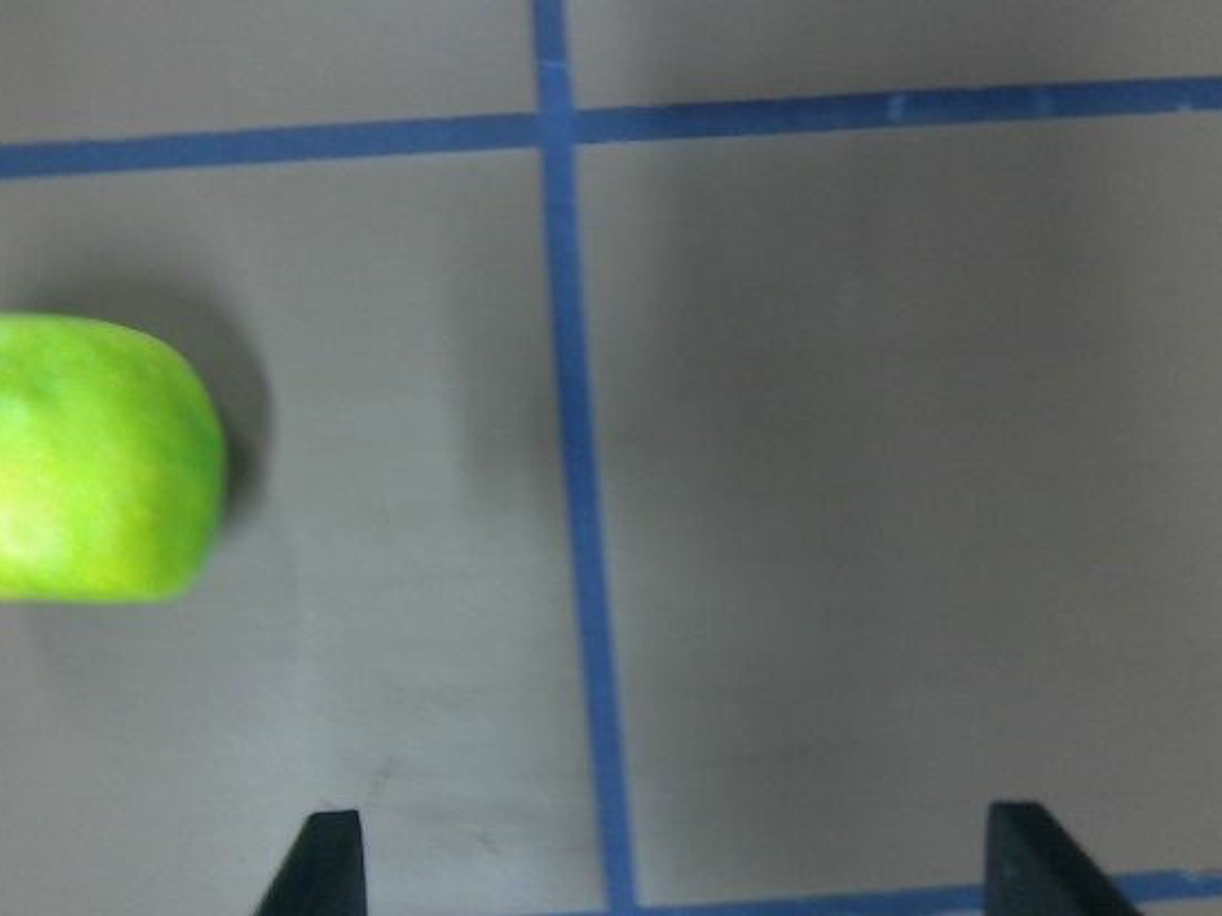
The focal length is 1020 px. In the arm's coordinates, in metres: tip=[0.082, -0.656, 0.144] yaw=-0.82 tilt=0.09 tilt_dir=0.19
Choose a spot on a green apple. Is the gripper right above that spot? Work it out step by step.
Green apple: pixel (51, 445)
Spot straight below the gripper: (610, 637)
Offset right in the picture: about -0.129 m
Offset up in the picture: about 0.061 m
Picture right, in the arm's axes = (cos(yaw), sin(yaw)) = (cos(-0.82), sin(-0.82)) = (0.682, -0.731)
Picture up, in the arm's axes = (-sin(yaw), cos(yaw)) = (0.731, 0.682)
Move = offset right * picture right + offset up * picture up = -0.129 * (0.682, -0.731) + 0.061 * (0.731, 0.682) = (-0.043, 0.136) m
New position = tip + move = (0.082, -0.656) + (-0.043, 0.136) = (0.039, -0.520) m
Length of the move = sqrt((-0.043)^2 + 0.136^2) = 0.143 m
Lined up (within 0.02 m)? 0.143 >= 0.02, so no
